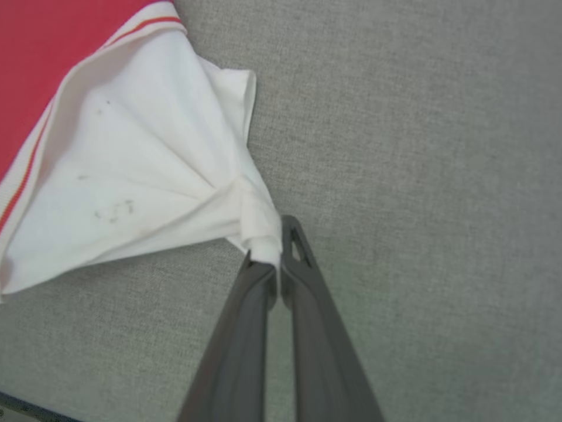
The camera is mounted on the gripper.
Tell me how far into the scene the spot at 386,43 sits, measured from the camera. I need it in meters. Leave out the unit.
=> 0.166
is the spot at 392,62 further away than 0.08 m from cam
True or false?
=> true
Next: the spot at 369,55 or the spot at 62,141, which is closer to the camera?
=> spot at 62,141
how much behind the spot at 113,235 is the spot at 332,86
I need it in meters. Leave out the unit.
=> 0.022
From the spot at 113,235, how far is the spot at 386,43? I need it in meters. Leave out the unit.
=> 0.185
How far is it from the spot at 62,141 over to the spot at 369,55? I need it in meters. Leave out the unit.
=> 0.174
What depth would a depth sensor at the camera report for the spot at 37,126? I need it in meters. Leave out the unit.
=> 0.141
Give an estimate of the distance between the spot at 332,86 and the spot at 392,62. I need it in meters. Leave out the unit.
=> 0.039
